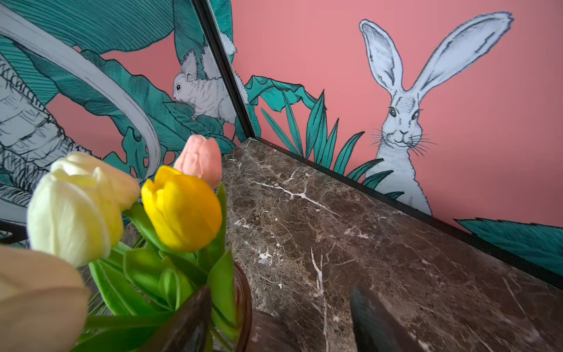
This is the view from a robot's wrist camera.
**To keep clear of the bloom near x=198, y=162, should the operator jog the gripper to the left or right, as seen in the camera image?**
right

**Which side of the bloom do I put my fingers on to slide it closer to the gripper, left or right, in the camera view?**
left

